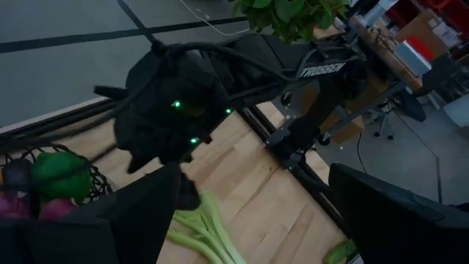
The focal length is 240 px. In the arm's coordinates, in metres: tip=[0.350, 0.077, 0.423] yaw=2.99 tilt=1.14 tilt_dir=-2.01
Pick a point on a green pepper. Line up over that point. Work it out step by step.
Green pepper: pixel (53, 174)
Spot straight below the gripper: below the picture
Error right in the picture ≈ -0.124 m
Error up in the picture ≈ 0.111 m
Picture right, in the arm's axes = (cos(yaw), sin(yaw)) = (cos(2.99), sin(2.99)) = (-0.989, 0.151)
Picture up, in the arm's axes = (-sin(yaw), cos(yaw)) = (-0.151, -0.989)
Move = error right × picture right + error up × picture up = -0.124 × (-0.989, 0.151) + 0.111 × (-0.151, -0.989) = (0.106, -0.129) m
Goal = tip + move = (0.350, 0.077) + (0.106, -0.129) = (0.456, -0.052) m
Distance to move = √(0.106² + (-0.129)²) = 0.167 m
Lined up before moving (within 0.02 m)? 0.167 ≥ 0.02, so no
